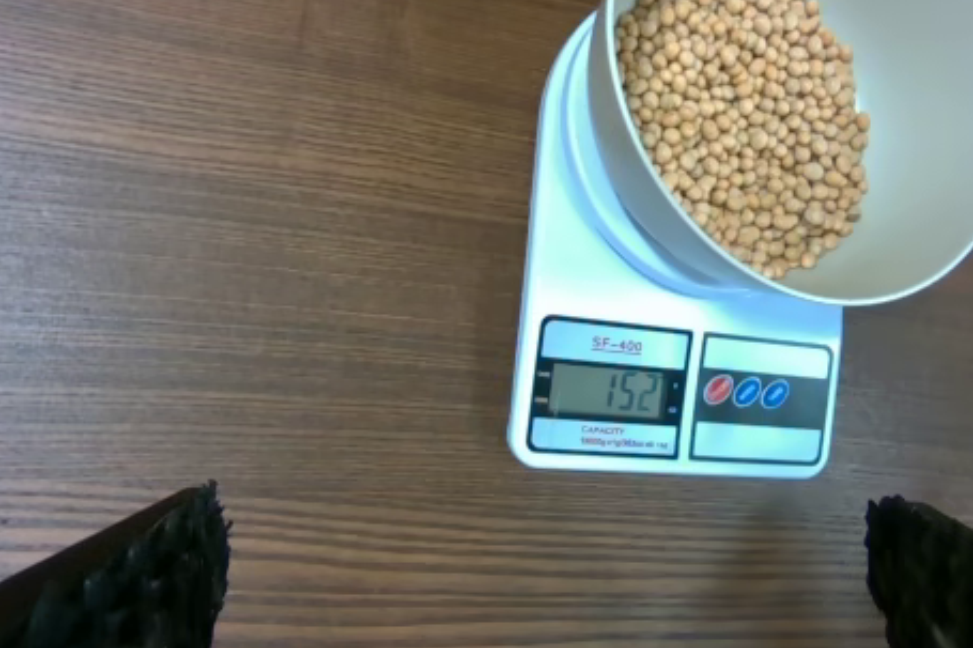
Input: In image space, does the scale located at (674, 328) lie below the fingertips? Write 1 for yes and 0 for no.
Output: 0
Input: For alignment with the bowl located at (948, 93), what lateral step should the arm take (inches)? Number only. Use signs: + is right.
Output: +6.1
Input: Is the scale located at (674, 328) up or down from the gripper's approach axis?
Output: down
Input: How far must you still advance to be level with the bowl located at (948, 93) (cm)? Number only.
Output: 21.6
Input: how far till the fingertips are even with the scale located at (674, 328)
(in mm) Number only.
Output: 187
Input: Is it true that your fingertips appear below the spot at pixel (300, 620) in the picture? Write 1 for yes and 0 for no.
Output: 0
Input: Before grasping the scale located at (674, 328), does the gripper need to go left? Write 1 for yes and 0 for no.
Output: 0
